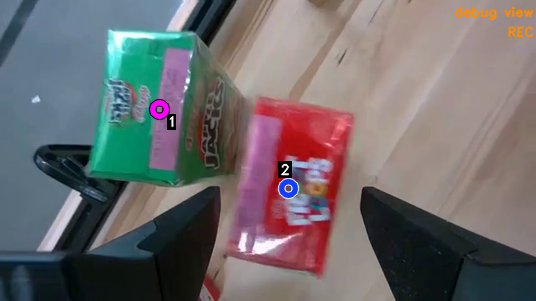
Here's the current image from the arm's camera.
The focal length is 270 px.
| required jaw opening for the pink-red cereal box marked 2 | 4.3 cm |
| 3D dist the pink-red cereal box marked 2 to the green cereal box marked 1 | 6.7 cm |
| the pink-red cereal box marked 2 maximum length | 7.2 cm |
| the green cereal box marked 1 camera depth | 12.1 cm |
